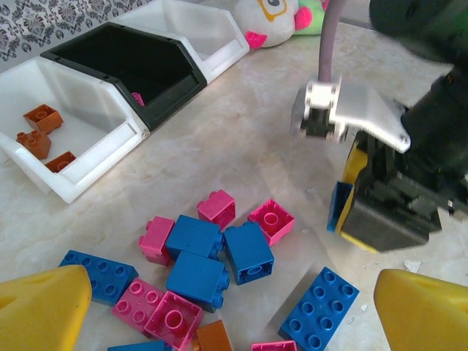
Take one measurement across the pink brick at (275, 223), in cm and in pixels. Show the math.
Physical span ≈ 3.4 cm
Opposite edges: (261, 206), (284, 234)
Apparent span = √((284 − 261)² + (234 − 206)²) = 36 px
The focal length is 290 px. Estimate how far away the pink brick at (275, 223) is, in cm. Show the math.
Depth = focal length × physical span ÷ apparent span = 290 × 3.4 ÷ 36 = 27.4 cm
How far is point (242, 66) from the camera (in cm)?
48.9
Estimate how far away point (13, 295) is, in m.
0.07
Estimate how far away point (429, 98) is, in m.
0.18
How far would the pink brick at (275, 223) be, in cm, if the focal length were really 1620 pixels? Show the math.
Depth = focal length × physical span ÷ apparent span = 1620 × 3.4 ÷ 36 = 153.0 cm
